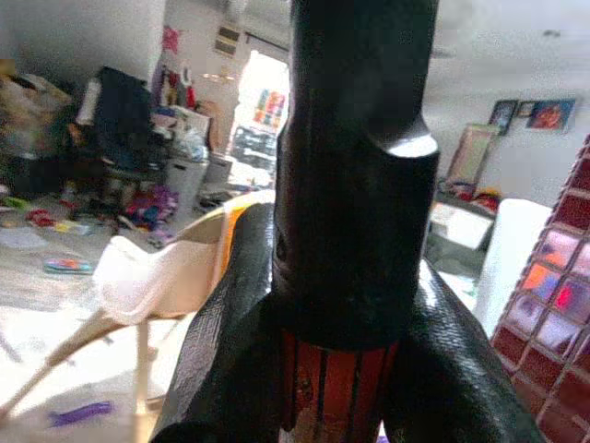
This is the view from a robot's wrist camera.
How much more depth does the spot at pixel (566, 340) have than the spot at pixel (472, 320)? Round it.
16 in
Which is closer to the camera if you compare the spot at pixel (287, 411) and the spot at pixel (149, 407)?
the spot at pixel (287, 411)
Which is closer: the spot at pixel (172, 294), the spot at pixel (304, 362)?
the spot at pixel (304, 362)
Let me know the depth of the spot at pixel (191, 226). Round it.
31 in
